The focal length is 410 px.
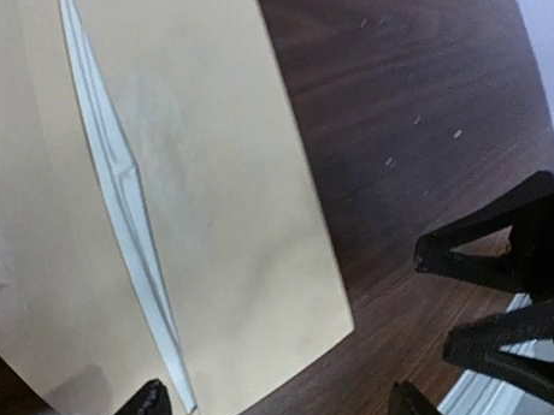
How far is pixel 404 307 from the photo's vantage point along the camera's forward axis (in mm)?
240

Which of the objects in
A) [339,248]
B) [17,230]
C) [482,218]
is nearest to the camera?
[17,230]

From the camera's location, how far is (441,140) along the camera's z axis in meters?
0.28

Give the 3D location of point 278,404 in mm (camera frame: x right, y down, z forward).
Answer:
(1, 93, 176)

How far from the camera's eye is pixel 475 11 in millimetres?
363

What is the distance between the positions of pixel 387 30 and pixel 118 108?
7.61 inches

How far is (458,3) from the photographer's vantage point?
1.103 ft

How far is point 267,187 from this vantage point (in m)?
0.18

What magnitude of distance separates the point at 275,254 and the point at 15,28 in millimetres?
141

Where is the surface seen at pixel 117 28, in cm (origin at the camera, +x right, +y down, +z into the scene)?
(-6.2, -6.9, 13.9)

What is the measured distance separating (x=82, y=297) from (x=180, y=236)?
44mm

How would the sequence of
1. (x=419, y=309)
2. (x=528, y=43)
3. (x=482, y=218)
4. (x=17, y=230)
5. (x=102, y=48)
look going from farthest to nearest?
(x=528, y=43), (x=419, y=309), (x=482, y=218), (x=102, y=48), (x=17, y=230)

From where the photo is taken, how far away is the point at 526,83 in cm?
45.1

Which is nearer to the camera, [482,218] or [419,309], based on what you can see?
[482,218]

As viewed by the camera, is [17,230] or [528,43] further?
[528,43]

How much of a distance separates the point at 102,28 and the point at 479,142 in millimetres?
313

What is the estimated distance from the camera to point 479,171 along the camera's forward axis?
0.32 m

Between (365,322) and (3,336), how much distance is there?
6.95 inches

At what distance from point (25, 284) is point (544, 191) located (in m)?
0.22

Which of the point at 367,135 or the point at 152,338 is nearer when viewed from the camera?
the point at 152,338

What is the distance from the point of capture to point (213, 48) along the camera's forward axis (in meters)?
0.17

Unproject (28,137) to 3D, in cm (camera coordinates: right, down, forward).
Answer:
(-8.4, -2.3, 11.8)

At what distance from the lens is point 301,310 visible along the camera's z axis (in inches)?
7.34
